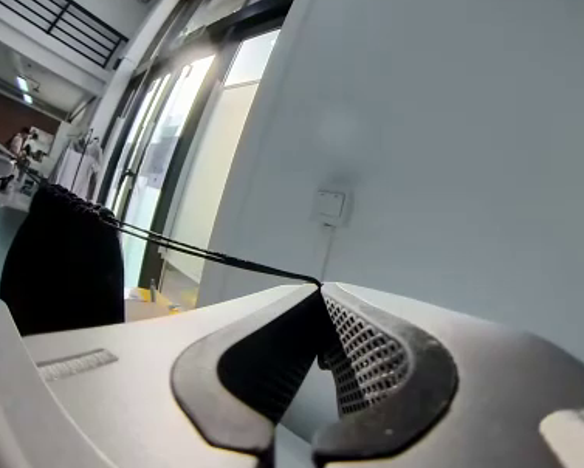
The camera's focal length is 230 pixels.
From the lens, pixel x=158, y=59 is about 7.6 ft away.
Pixel x=288, y=30 and pixel x=158, y=59 sit about 9.3 ft from each other.
Comparing pixel x=104, y=169 with pixel x=288, y=30, the object at greater depth is pixel x=104, y=169.
The camera is separated from pixel x=138, y=109 by 8.4 ft.
The distance between the lens and pixel x=101, y=169 is 8.7 ft.
The distance separating pixel x=282, y=268 and pixel x=138, y=109 is roughly 10.7 ft.
Pixel x=319, y=103 sits 1.9 ft from the camera.
The depth of pixel x=282, y=268 is 2.0 ft.
